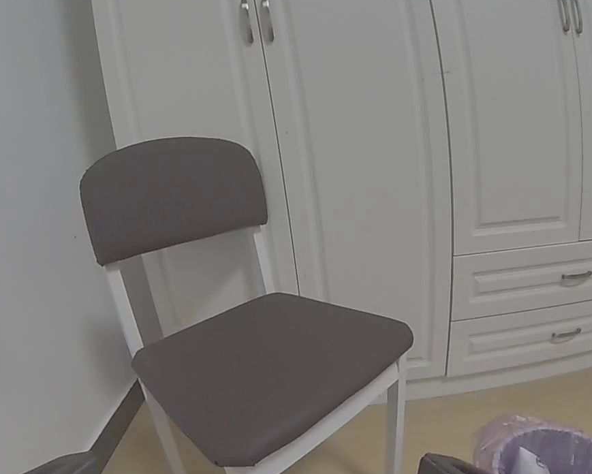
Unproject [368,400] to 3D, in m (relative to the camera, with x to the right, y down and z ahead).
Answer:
(0.118, 0.249, 0.508)

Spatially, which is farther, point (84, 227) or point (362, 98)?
point (84, 227)

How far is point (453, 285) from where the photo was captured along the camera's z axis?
0.888 meters

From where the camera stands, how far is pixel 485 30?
0.749 metres

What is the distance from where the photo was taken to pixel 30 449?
1.804ft

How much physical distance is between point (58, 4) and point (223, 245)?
1.006 m

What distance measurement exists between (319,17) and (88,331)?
101.3 cm

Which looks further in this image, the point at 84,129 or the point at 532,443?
the point at 84,129

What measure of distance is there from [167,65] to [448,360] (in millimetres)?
1066

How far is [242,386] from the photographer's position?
452mm

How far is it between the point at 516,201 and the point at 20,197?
4.015 ft

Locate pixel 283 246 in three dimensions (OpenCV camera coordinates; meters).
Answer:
(-0.031, 0.023, 0.868)

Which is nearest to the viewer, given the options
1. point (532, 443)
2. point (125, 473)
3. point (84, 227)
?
point (532, 443)

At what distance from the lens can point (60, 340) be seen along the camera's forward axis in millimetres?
757

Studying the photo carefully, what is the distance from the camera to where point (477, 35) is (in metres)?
0.753

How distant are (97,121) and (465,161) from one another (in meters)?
1.160

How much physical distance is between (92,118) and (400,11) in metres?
1.004

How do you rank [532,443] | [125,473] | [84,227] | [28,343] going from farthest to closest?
[84,227] → [125,473] → [28,343] → [532,443]

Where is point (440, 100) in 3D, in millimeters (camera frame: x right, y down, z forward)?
(337, -321, 789)

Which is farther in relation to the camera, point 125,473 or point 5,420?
point 125,473

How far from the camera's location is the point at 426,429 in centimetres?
85.5

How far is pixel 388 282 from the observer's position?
0.887m

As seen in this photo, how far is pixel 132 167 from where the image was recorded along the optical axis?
1.976 ft
